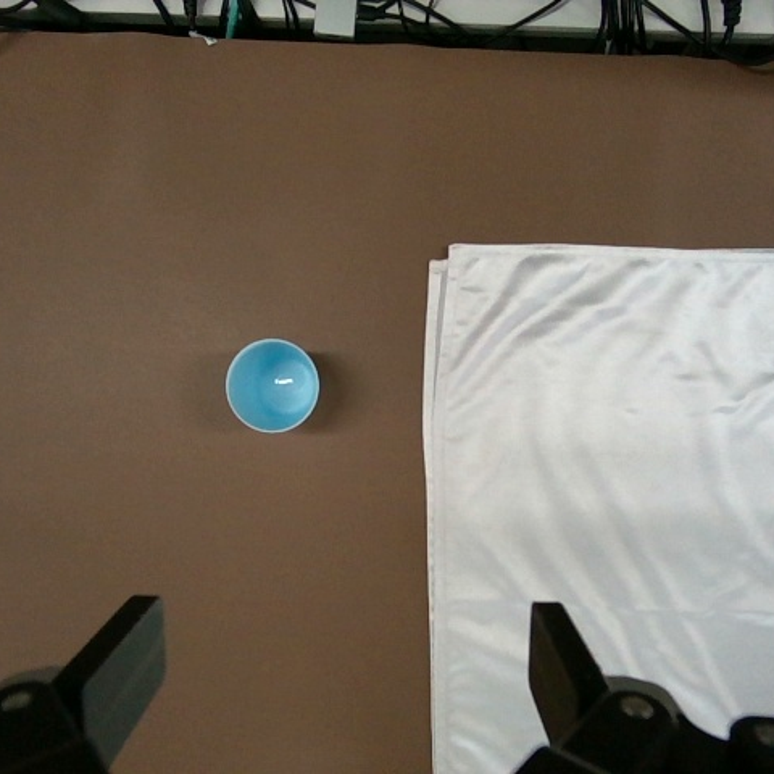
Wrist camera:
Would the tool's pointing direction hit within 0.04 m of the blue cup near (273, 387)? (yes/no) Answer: no
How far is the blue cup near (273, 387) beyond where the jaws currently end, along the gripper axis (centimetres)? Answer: 42.5
